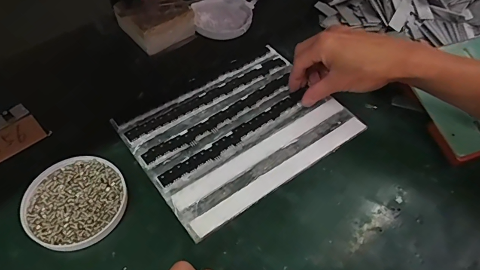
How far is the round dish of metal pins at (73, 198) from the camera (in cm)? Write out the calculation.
Edges: (20, 202), (127, 202)
Actual size ≈ 11.0 cm
Size in the image = 127 - 20 = 107 px
Focal length ≈ 340 px
Distance = focal length · actual size / size in the image = 340 · 11.0 / 107 = 35.0 cm
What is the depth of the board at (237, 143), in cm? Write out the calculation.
Edges: (173, 212), (338, 101)
Actual size ≈ 24.0 cm
Size in the image = √((338 - 173)² + (212 - 101)²) = 199 px
Distance = focal length · actual size / size in the image = 340 · 24.0 / 199 = 41.0 cm
